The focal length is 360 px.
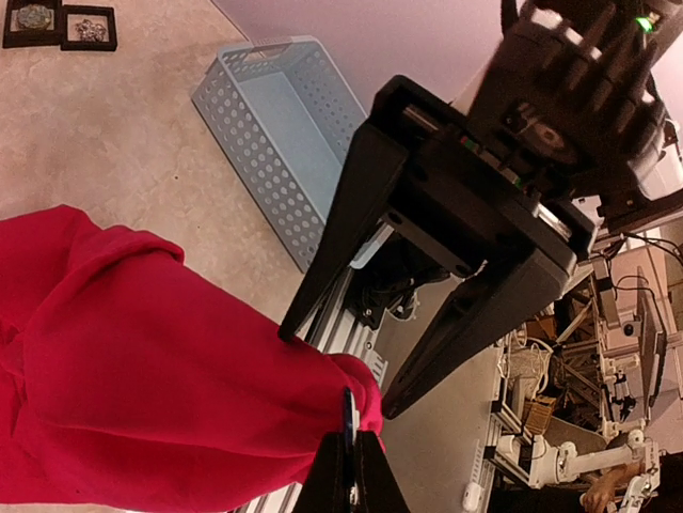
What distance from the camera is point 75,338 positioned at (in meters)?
0.141

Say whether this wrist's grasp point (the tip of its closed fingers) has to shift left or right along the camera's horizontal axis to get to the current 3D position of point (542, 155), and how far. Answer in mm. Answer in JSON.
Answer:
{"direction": "right", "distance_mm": 47}

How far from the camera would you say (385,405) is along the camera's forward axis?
5.01 inches

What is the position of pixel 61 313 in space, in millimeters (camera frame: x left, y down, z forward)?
(138, 30, 148)

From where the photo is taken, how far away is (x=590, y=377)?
2534 millimetres

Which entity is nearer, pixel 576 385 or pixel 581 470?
pixel 581 470

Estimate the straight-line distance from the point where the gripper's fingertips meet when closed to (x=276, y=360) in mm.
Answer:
45

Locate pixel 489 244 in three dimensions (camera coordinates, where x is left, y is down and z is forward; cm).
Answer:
(-5.5, -0.3, 13.1)

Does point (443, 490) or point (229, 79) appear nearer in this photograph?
point (229, 79)

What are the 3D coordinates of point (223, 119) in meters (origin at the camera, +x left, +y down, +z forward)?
(0.133, -0.153, 0.394)

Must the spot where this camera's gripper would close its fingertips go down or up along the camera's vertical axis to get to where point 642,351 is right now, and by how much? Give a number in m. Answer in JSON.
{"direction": "down", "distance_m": 0.154}

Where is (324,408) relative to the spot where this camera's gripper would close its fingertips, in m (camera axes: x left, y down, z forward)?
(0.005, -0.002, 0.023)

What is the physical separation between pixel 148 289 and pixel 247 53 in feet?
1.141

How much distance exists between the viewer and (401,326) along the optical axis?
1.912 ft

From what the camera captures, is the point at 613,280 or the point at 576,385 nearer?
the point at 613,280

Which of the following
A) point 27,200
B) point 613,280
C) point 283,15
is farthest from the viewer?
point 613,280

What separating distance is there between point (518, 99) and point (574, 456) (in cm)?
106.7

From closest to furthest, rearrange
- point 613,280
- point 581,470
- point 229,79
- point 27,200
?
1. point 27,200
2. point 229,79
3. point 613,280
4. point 581,470

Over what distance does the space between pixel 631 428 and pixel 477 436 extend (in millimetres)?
2332

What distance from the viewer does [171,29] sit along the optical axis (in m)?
0.405

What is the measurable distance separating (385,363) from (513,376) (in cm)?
77.8

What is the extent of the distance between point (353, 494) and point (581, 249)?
0.114 m

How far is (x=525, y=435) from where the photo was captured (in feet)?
2.636

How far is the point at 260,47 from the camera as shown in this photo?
1.321ft

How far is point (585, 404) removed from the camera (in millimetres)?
2643

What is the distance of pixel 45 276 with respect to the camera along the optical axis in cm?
22.9

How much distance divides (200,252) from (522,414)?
121.9 cm
